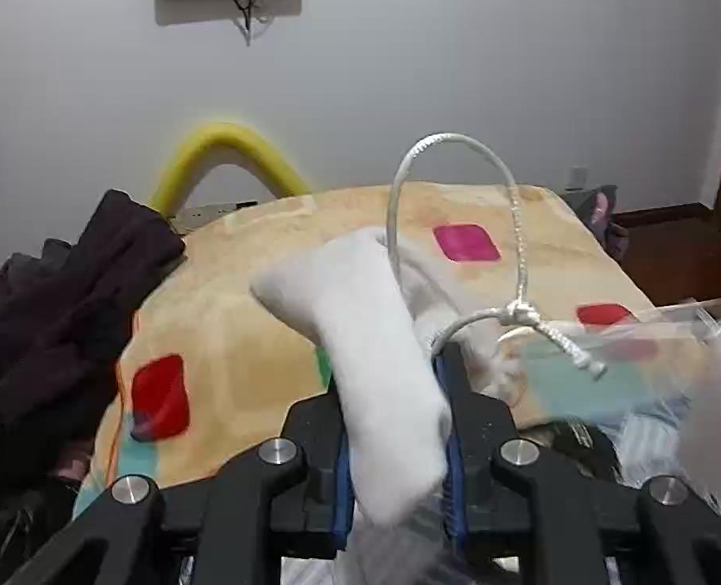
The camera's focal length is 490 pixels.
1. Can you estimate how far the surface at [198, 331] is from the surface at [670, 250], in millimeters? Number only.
1921
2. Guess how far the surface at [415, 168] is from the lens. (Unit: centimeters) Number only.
151.8
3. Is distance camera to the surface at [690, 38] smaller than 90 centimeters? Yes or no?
No.
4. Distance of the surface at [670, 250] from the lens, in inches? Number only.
68.3
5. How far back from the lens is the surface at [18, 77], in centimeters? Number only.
106.0
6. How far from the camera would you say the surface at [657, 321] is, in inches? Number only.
10.8
